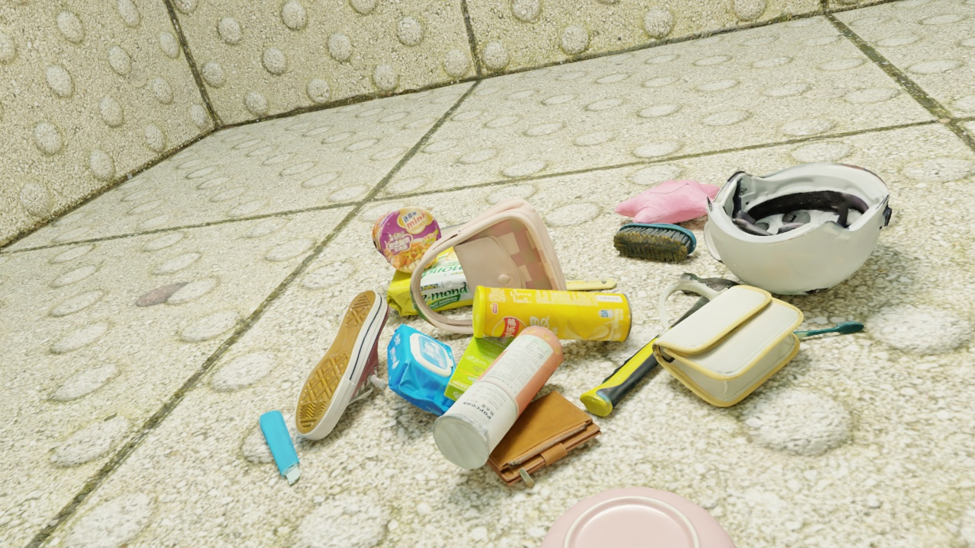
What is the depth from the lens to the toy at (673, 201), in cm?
129.2
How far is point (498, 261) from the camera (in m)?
1.028
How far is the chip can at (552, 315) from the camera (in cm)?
96.8
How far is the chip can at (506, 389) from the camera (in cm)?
84.5
